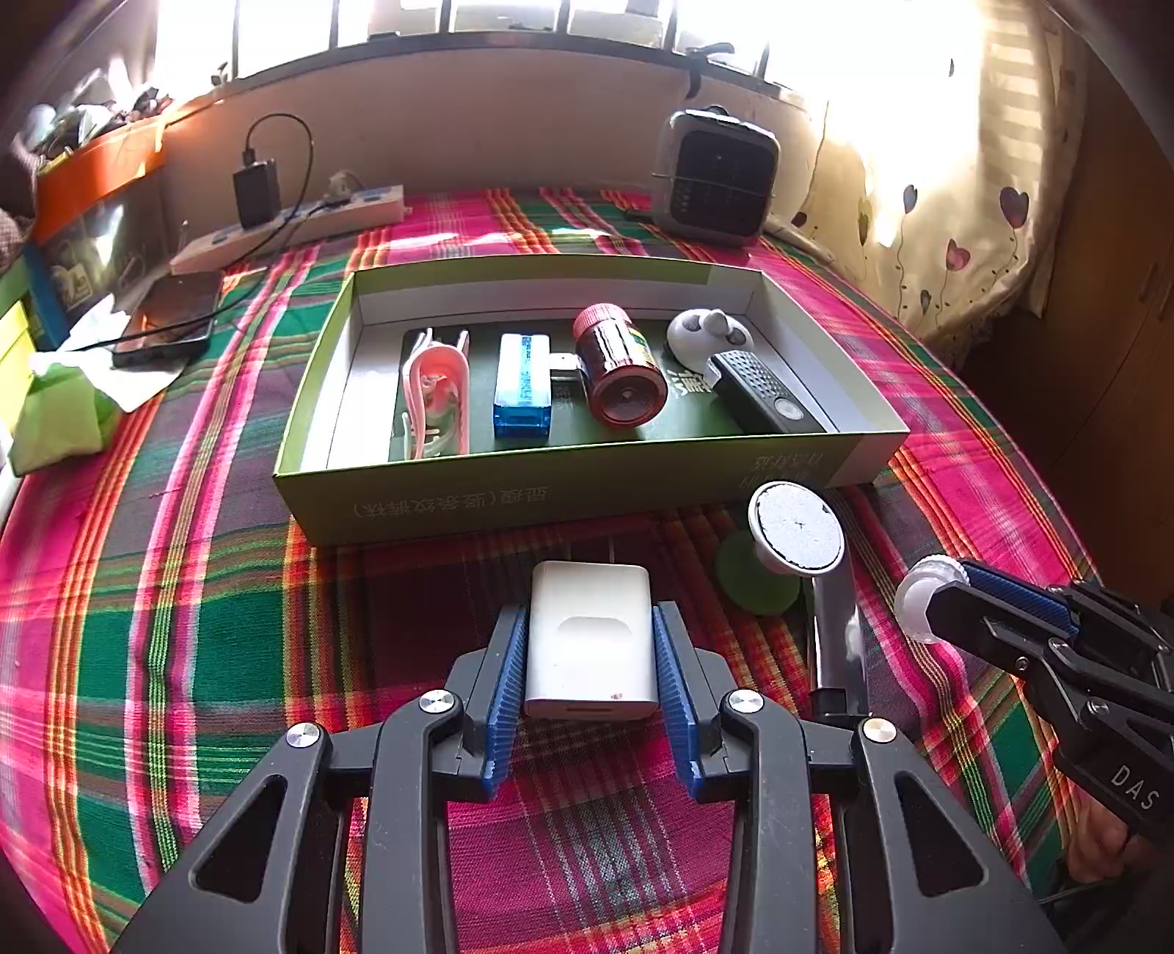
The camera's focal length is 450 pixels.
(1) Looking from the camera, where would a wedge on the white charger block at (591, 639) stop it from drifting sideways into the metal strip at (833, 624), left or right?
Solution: right
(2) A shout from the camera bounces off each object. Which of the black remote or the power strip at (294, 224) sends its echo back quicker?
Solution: the black remote
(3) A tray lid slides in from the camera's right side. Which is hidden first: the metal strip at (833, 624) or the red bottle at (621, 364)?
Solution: the metal strip
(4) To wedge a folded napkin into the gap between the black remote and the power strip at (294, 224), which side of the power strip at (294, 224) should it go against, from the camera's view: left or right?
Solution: right
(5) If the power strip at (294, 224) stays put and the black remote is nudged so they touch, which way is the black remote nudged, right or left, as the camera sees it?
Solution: left
